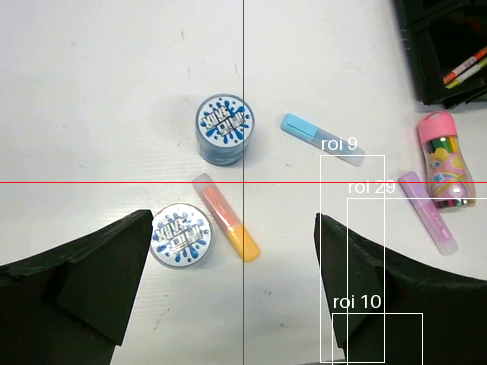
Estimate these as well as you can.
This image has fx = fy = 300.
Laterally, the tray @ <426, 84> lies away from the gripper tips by 26 cm to the right.
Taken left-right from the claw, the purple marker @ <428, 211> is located 25 cm to the right.
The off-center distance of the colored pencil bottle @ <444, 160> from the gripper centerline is 26 cm to the right.
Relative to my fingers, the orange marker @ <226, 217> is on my left.
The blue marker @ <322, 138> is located 28 cm from the end effector's fingertips.
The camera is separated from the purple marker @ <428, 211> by 39 cm.
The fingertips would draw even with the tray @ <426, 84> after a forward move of 29 cm.
